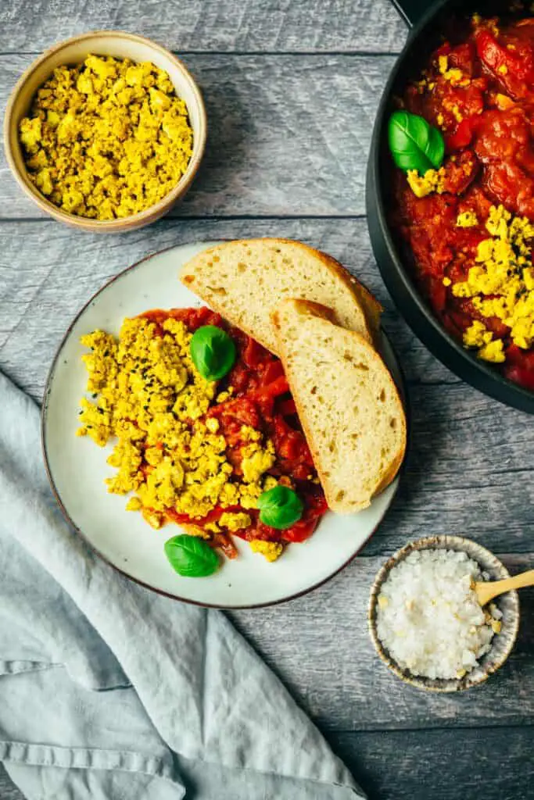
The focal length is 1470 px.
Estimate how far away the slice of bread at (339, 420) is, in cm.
90.1
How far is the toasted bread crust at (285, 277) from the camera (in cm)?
90.7
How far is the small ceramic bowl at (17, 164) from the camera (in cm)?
89.9
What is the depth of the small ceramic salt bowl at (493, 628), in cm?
91.7
